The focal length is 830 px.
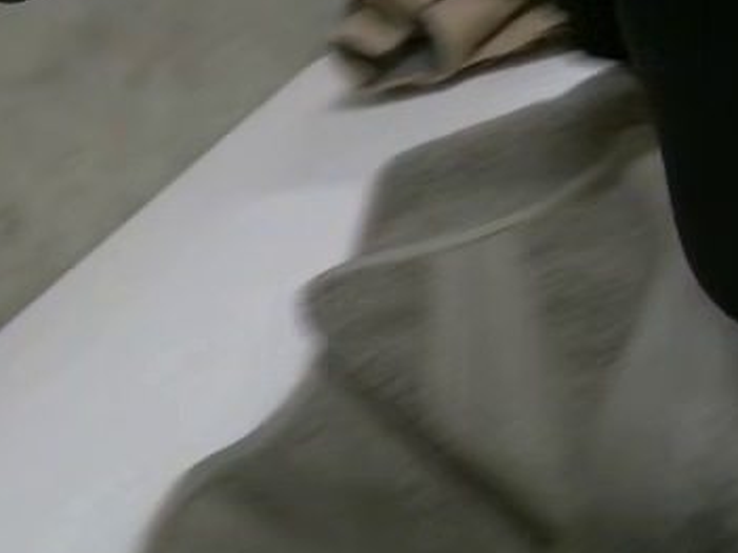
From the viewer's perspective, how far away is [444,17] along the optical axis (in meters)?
0.556

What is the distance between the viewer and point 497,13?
0.560 m

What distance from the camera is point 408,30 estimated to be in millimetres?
590

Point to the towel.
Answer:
(493, 530)

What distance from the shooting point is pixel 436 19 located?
56.0 cm

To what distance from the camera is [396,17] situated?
0.595 metres

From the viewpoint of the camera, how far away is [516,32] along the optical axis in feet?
1.838

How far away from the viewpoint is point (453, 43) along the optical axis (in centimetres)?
55.6
